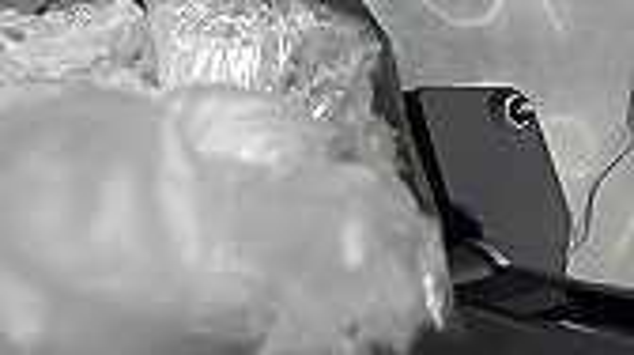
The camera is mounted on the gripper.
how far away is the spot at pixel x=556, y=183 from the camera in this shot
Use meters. 0.56 m
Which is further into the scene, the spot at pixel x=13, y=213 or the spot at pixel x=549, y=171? The spot at pixel x=549, y=171
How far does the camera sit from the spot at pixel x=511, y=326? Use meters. 0.23 m
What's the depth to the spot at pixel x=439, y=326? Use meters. 0.23 m
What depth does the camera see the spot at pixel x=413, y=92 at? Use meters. 0.53 m
